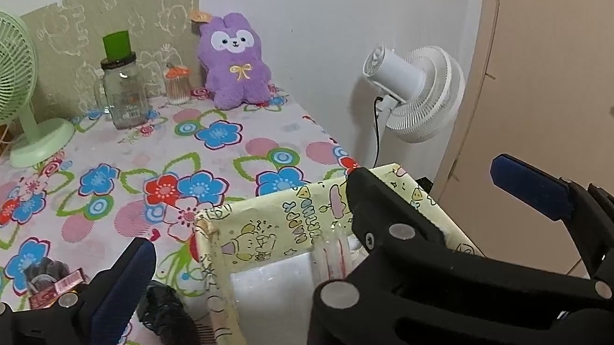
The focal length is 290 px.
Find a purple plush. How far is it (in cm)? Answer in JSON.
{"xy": [229, 49], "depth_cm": 55.2}
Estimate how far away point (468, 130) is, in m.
1.02
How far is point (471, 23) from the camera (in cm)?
82.4
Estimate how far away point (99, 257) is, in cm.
28.7
